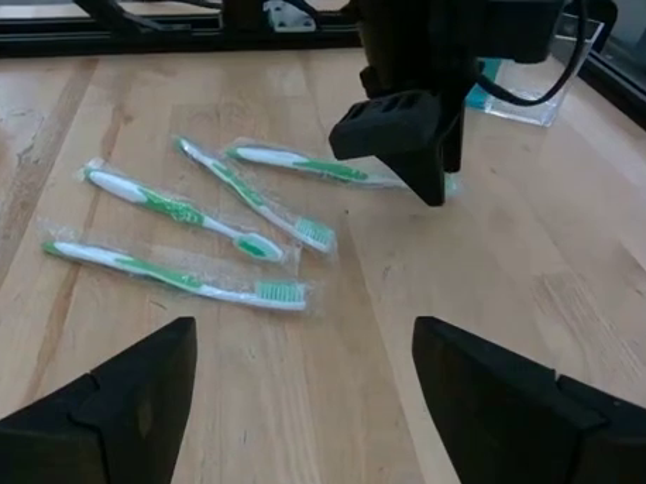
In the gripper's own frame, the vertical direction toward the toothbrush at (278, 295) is down.
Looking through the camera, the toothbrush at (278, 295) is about 276mm away.
